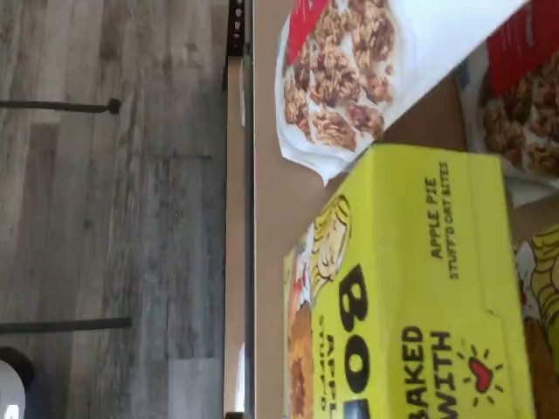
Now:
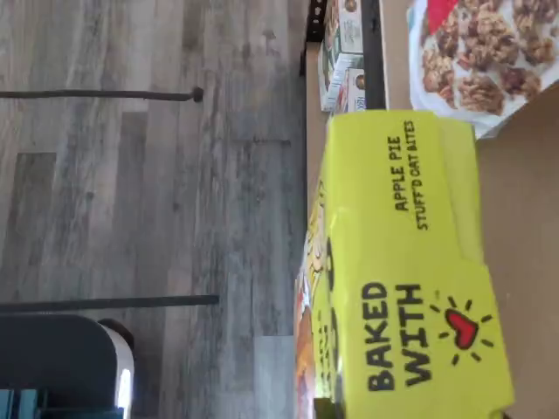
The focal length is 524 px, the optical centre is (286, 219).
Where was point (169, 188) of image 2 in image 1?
[81, 205]
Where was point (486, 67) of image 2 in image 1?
[333, 103]
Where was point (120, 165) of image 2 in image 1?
[28, 180]
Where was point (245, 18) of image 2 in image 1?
[167, 30]
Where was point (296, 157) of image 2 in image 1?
[217, 173]
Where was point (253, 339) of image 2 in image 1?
[168, 363]
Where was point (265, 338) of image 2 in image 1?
[180, 362]
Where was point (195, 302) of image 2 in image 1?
[105, 326]
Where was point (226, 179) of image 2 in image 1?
[143, 195]
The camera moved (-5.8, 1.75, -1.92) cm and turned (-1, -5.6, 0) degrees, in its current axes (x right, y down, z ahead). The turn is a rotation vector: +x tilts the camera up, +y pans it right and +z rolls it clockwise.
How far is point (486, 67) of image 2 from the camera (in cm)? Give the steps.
Match in image 1: (333, 103)
Lens distortion: small
Corrected for the turn = (333, 103) rotated by (1, 5.6, 0) degrees = (386, 92)
Disparity in x = 386 - 486 = -100 px
Pixels from centre = 386 - 286 = 100 px
Depth = (focal length * move right - pixels from centre * move ahead) / disparity = (524 * (-5.8) - 100 * (-1.92)) / (-100) = (-3039.2 - (-192)) / (-100) = -2847.2 / (-100) = 28.5 cm
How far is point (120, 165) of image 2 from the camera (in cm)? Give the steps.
Match in image 1: (28, 180)
Lens distortion: small
Corrected for the turn = (28, 180) rotated by (1, 5.6, 0) degrees = (89, 173)
Disparity in x = 89 - 120 = -31 px
Pixels from centre = 89 - 286 = -197 px
Depth = (focal length * move right - pixels from centre * move ahead) / disparity = (524 * (-5.8) - (-197) * (-1.92)) / (-31) = (-3039.2 - 378.24) / (-31) = -3417.44 / (-31) = 110.2 cm
